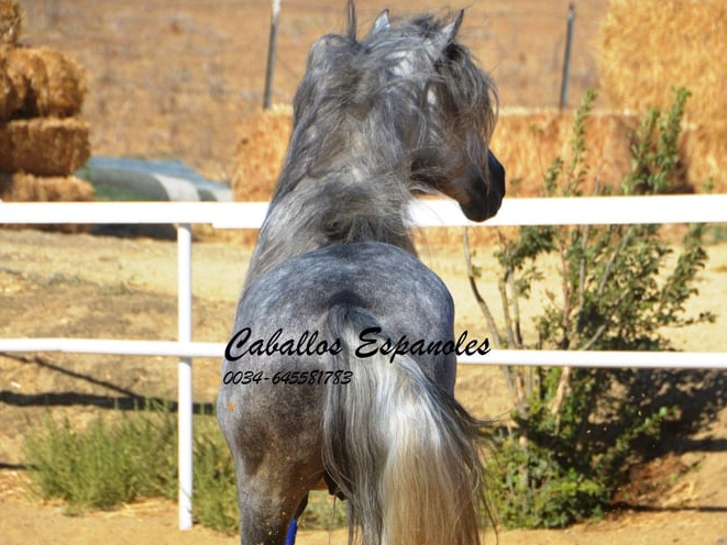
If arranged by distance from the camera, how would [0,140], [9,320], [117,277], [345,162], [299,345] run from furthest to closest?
1. [0,140]
2. [117,277]
3. [9,320]
4. [345,162]
5. [299,345]

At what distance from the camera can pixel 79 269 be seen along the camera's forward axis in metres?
8.64

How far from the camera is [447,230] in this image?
31.1ft

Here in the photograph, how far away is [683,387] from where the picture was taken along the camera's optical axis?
5646 mm

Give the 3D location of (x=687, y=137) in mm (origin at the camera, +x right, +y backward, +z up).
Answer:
(3584, -11764, 1488)

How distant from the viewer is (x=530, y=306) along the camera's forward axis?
301 inches

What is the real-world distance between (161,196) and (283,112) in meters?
1.71

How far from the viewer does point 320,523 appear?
5138mm

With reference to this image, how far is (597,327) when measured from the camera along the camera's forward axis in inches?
209

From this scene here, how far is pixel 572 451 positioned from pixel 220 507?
67.9 inches

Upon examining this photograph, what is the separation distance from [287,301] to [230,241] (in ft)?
28.8

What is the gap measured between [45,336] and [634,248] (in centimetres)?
364

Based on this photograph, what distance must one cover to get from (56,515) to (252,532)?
3.12 metres

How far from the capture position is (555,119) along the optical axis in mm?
11376

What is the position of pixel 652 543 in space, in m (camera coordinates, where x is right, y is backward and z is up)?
(1.29, -4.75, -1.21)

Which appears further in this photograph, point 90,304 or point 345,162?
point 90,304

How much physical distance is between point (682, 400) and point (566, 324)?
2.88 ft

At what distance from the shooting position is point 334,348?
2.39m

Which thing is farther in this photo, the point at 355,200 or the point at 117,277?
the point at 117,277

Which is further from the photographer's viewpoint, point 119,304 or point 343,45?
point 119,304

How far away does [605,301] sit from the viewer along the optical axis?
524 cm

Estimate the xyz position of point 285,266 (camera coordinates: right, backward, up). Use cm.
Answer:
(-20, -269, 2)

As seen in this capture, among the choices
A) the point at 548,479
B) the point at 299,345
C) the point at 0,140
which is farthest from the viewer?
the point at 0,140
